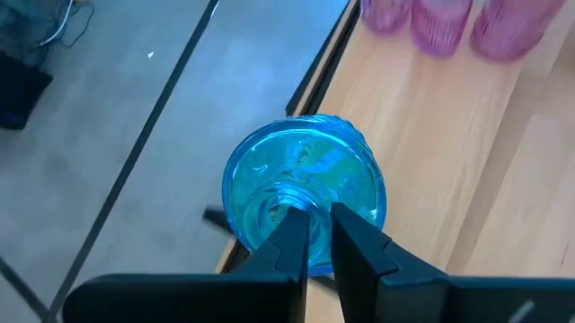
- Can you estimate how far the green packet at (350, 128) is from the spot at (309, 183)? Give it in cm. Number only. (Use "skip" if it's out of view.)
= skip
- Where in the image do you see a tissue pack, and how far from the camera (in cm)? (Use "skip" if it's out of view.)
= skip
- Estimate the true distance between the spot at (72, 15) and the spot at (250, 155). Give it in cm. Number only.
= 276.2
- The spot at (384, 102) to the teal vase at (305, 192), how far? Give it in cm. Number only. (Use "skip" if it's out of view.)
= 28.0
